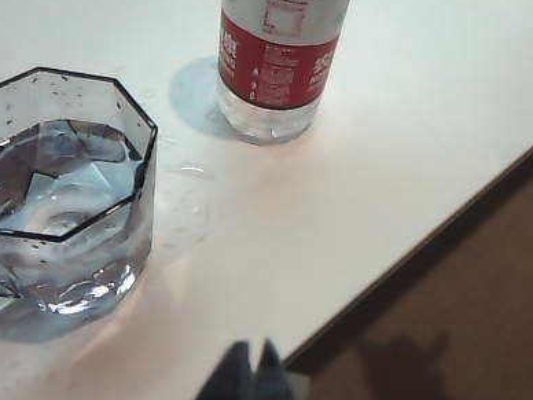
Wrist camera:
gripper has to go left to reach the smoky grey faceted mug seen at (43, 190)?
yes

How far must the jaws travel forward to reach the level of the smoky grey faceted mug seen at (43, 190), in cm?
18.8 centimeters

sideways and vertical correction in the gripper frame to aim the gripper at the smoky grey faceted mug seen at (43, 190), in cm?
left: 12.7 centimeters; down: 10.3 centimeters

